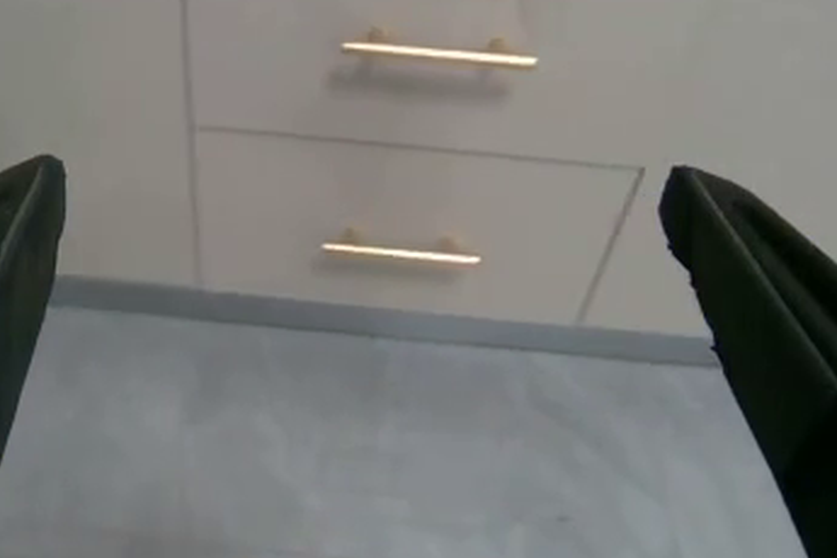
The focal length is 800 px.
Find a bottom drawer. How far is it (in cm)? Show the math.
Position in the image: (403, 207)
Opposite edges: (208, 212), (607, 246)
Size in the image = √((607 − 208)² + (246 − 212)²) = 400 px
True size ≈ 37.3 cm
Distance = focal length × true size ÷ size in the image = 800 × 37.3 ÷ 400 = 74.6 cm
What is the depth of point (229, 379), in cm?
84.9
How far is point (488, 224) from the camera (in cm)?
72.8
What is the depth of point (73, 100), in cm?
66.7
